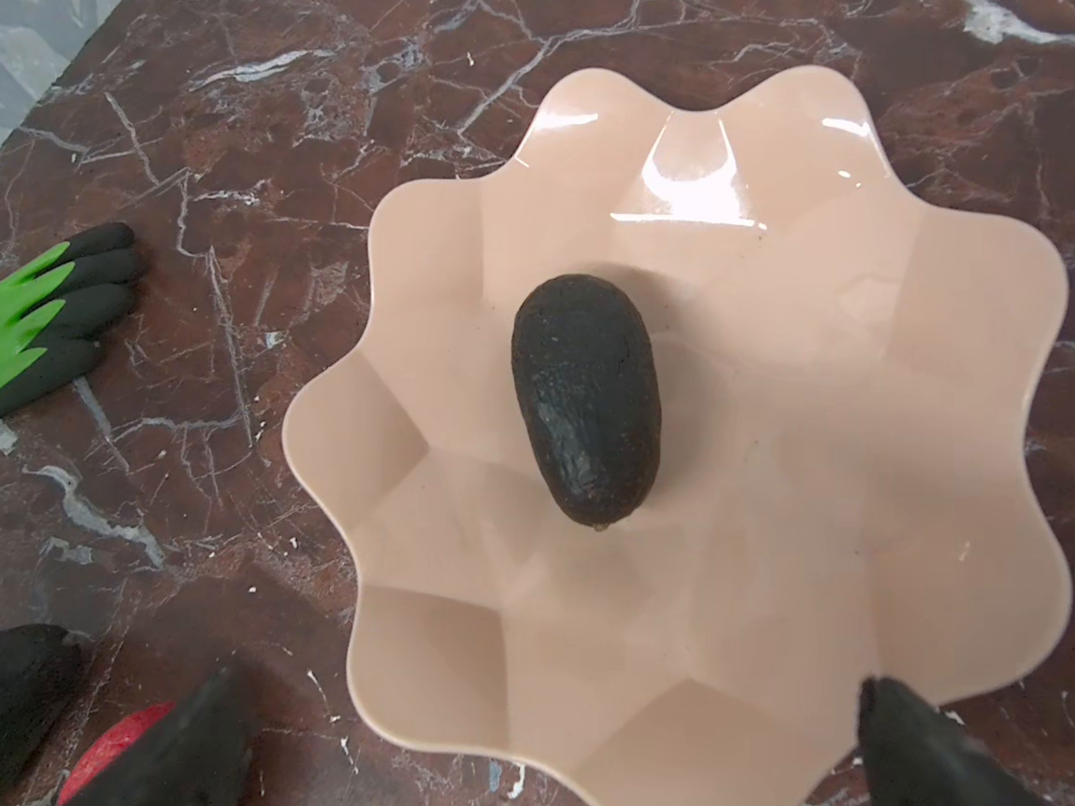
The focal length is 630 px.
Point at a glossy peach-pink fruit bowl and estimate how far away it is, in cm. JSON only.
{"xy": [881, 323], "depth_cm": 22.7}
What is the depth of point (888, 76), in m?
0.309
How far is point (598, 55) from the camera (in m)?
0.372
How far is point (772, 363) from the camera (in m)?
0.253
